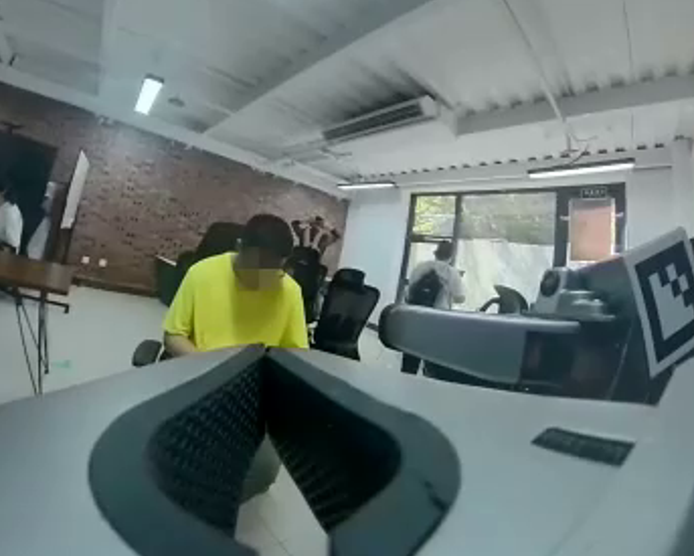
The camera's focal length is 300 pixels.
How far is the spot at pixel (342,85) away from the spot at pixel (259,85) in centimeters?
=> 91
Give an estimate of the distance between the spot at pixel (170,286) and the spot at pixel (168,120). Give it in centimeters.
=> 251
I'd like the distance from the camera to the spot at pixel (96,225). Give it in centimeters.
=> 327
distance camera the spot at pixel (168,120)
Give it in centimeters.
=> 361
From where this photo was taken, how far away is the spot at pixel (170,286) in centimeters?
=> 371
